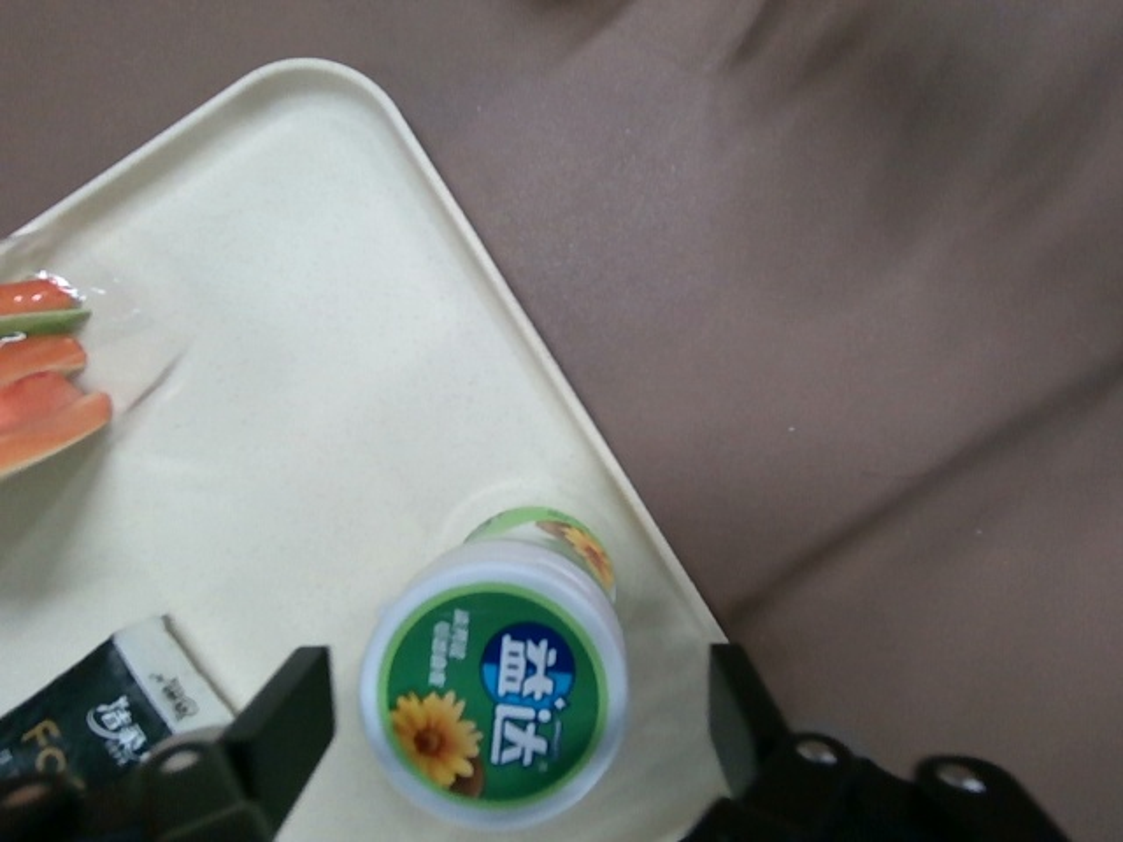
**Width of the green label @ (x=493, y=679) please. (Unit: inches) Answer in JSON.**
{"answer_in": 1.7}

